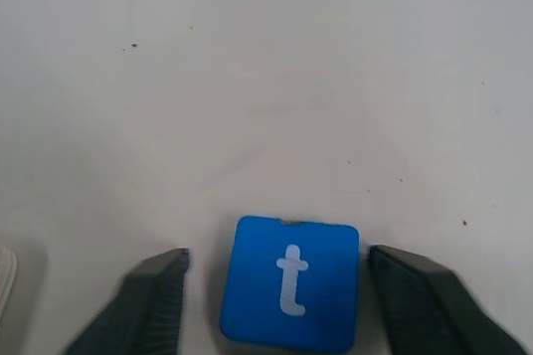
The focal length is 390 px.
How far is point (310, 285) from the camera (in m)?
0.098
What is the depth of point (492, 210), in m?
0.115
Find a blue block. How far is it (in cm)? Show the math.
Location: (291, 281)
Edge pixels: (227, 278), (356, 291)
Apparent span = sqrt((356 - 227)^2 + (291 - 278)^2) = 130 px
True span ≈ 3.2 cm
Distance from the camera = focal length * true span / apparent span = 390 * 3.2 / 130 = 9.6 cm
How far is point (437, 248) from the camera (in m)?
0.112
